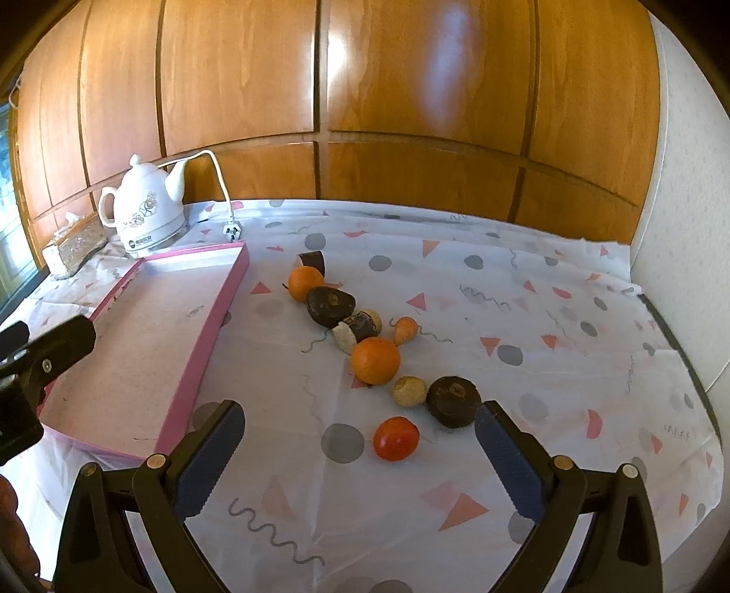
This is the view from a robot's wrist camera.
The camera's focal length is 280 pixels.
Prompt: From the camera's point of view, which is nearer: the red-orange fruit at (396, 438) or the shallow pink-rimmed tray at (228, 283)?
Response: the red-orange fruit

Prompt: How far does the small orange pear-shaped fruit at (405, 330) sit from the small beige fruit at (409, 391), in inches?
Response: about 2.6 inches

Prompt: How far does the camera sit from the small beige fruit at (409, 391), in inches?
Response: about 7.8 inches

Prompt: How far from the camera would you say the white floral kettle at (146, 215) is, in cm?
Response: about 37.3 centimeters

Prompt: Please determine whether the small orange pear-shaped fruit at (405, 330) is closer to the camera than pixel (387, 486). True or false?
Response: false

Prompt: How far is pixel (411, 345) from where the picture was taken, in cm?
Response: about 26.3 centimeters

